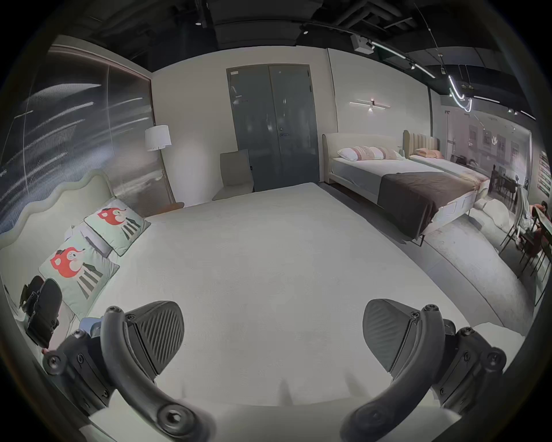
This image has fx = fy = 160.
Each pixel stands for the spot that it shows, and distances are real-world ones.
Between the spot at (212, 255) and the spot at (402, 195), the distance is 167 centimeters.
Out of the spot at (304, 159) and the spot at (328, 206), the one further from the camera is the spot at (304, 159).
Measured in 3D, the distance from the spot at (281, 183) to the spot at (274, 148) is 65 centimeters.
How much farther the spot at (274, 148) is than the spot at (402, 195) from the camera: 140 centimeters.
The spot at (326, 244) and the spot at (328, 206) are 38 centimeters apart.
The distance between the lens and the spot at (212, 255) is 68 centimeters.
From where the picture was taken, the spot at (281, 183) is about 299 centimeters away.
